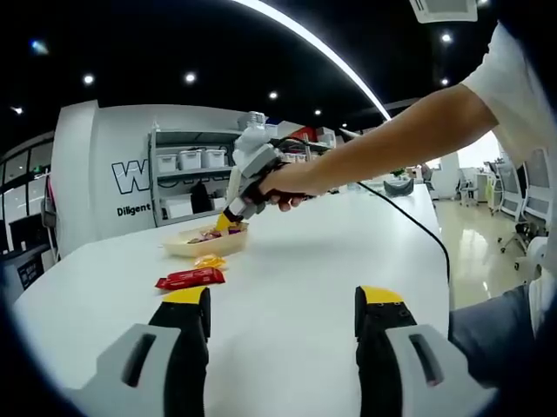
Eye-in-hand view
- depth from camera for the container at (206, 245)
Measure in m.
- Its depth is about 0.310 meters.
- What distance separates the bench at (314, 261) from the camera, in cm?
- It's 25.7 centimeters away.
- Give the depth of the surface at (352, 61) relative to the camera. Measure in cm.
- Estimated at 224.8 centimeters.
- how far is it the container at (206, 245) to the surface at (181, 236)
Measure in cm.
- About 18.0 centimeters.
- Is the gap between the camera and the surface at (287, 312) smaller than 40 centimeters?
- Yes
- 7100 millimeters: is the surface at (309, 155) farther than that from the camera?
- No
